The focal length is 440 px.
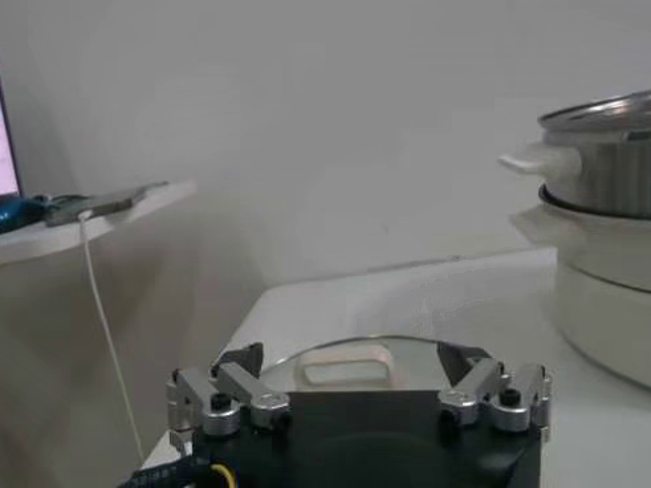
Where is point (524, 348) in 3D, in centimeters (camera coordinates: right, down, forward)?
(20.2, 10.6, 43.8)

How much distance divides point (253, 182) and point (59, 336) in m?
0.542

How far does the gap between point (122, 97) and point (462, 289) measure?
630mm

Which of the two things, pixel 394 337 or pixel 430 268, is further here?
pixel 430 268

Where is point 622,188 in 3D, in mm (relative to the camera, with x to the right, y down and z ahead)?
(218, -40, 315)

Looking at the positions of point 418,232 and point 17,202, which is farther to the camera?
point 418,232

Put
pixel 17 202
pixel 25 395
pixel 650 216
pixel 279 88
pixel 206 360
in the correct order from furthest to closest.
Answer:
pixel 25 395, pixel 206 360, pixel 279 88, pixel 17 202, pixel 650 216

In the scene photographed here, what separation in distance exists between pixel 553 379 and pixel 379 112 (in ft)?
1.498

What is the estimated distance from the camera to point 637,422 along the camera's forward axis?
31.7 cm

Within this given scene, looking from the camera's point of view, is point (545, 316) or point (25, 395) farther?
point (25, 395)

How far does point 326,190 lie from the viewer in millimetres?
725

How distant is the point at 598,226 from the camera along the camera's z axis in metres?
0.340

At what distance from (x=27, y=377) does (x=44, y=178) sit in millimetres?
452

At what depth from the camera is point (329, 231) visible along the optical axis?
743 millimetres

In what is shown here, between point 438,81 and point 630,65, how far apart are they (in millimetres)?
265

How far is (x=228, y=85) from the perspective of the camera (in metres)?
0.704

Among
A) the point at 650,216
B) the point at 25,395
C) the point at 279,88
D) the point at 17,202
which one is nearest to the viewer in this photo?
the point at 650,216

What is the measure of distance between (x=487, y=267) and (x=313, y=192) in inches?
11.82

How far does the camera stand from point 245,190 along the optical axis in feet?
2.445

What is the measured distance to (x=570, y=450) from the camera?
307 mm

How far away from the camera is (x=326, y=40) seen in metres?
0.663

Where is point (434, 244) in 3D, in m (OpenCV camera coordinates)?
(0.181, 0.001, 0.723)

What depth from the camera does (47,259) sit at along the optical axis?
2.785 feet
